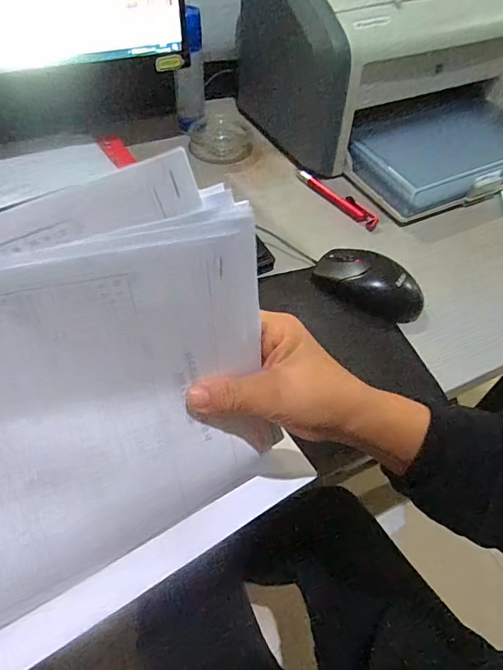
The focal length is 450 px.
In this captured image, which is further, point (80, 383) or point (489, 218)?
point (489, 218)

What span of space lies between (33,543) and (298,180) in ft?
1.598

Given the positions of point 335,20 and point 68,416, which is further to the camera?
point 335,20

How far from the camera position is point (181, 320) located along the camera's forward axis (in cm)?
24.4

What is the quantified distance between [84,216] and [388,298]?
31.0cm

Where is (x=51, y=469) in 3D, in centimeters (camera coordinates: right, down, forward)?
(-11.2, 7.5, 25.2)

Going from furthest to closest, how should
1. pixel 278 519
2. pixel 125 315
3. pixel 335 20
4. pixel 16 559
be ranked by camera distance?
pixel 278 519 → pixel 335 20 → pixel 16 559 → pixel 125 315

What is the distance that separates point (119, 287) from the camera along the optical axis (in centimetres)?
22.0

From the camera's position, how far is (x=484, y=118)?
2.106 ft

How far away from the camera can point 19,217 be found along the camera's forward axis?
0.195 meters

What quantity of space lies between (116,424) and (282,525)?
36.2 centimetres

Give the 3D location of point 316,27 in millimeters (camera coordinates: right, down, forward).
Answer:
(68, -327, 479)

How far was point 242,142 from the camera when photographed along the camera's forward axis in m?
0.613

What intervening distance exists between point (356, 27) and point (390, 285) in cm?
28.8

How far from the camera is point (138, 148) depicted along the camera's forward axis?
602 millimetres

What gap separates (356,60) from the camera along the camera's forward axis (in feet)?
1.611

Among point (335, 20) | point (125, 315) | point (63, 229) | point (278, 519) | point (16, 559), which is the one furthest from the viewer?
point (278, 519)

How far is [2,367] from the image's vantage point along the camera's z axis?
0.727 ft

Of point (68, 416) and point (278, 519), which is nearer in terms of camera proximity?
point (68, 416)

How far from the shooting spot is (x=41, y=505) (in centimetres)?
25.6

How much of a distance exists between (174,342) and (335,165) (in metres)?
0.422

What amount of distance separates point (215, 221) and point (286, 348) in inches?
3.64

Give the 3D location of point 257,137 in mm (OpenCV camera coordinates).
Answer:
(8, -273, 625)
